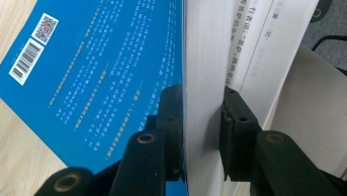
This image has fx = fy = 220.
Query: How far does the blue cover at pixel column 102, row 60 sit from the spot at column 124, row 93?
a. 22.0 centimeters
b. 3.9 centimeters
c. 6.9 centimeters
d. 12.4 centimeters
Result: b.
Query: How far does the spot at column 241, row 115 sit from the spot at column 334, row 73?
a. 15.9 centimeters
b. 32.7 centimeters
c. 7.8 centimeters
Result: b.
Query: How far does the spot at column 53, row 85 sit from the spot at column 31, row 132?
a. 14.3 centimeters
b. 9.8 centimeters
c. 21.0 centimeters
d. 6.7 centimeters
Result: d.
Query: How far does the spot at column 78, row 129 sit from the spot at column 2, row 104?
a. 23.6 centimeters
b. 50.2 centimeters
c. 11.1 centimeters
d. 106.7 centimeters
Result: c.
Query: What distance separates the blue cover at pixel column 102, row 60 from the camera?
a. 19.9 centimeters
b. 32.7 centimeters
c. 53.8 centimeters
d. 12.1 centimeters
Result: a.
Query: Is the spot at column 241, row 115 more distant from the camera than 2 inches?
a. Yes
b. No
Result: a.
